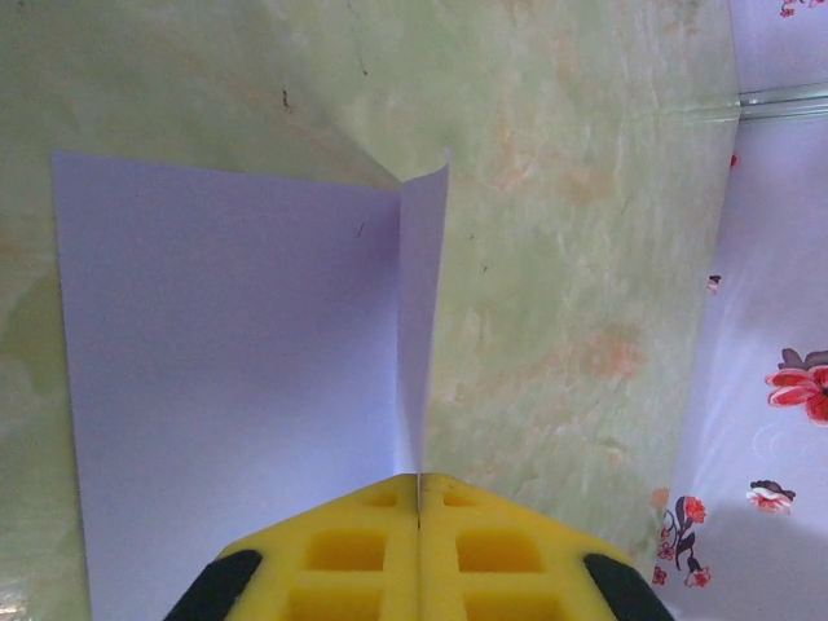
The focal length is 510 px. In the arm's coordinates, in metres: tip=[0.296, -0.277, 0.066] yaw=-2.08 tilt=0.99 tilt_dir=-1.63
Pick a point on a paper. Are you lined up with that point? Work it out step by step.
Paper: pixel (233, 349)
Spot straight below the gripper: (251, 411)
Gap right in the picture ≈ -0.004 m
Gap up in the picture ≈ 0.017 m
Picture right, in the arm's axes = (cos(yaw), sin(yaw)) = (cos(-2.08), sin(-2.08)) = (-0.487, -0.873)
Picture up, in the arm's axes = (-sin(yaw), cos(yaw)) = (0.873, -0.487)
Move = gap right × picture right + gap up × picture up = -0.004 × (-0.487, -0.873) + 0.017 × (0.873, -0.487) = (0.017, -0.005) m
Goal = tip + move = (0.296, -0.277) + (0.017, -0.005) = (0.313, -0.282) m
Distance to move = √(0.017² + (-0.005)²) = 0.018 m
Lined up (within 0.02 m)? 0.018 < 0.02, so yes
